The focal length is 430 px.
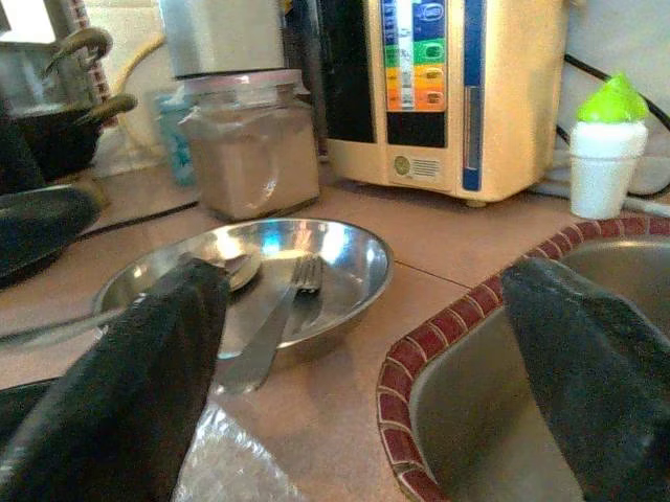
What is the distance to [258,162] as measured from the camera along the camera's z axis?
0.41m

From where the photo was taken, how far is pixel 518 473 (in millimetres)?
300

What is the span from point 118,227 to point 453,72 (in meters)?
0.39

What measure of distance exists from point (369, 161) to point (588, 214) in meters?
0.22

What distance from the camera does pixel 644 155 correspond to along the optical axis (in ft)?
1.30

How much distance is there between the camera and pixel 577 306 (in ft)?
0.24

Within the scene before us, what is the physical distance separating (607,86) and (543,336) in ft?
1.13

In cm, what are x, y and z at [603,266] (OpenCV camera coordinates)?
(22.4, 1.8, 34.8)

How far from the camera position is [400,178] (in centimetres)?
43.0

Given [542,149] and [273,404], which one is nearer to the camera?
[273,404]

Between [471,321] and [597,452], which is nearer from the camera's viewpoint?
[597,452]

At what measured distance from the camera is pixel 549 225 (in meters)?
0.37

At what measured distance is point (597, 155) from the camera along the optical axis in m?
0.34

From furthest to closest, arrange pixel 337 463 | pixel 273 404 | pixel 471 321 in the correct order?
pixel 471 321
pixel 273 404
pixel 337 463

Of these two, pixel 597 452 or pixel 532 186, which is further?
pixel 532 186

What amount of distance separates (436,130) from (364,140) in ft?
0.30

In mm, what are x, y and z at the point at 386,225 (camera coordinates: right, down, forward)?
(49, -18, 397)

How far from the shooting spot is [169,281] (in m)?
0.08

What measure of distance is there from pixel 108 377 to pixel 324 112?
492 millimetres

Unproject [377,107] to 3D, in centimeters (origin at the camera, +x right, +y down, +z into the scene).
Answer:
(4.2, -14.0, 42.4)

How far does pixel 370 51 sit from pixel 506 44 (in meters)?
0.13

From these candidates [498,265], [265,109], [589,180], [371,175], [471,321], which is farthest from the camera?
[371,175]

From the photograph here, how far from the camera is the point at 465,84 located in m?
0.35
